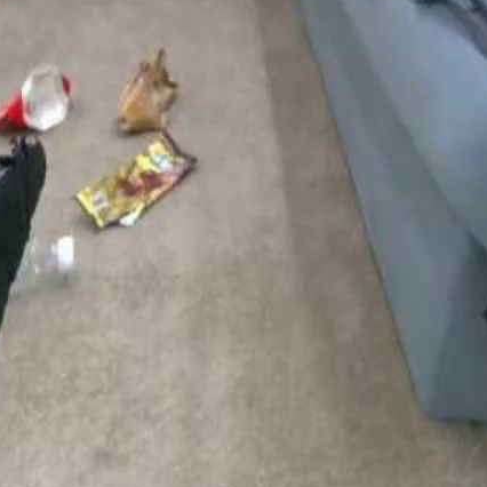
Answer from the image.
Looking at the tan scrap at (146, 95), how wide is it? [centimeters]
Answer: 9.1 cm, roughly.
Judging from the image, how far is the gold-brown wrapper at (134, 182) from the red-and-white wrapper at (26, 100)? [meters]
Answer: My estimate is 0.240 m.
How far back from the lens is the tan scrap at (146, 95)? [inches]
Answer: The depth is 40.1 in.
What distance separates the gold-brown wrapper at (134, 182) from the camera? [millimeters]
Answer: Its depth is about 852 mm.
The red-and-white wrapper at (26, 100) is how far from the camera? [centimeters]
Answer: It's roughly 94.1 cm from the lens.
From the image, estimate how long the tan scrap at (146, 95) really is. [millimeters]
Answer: 161 mm end to end.
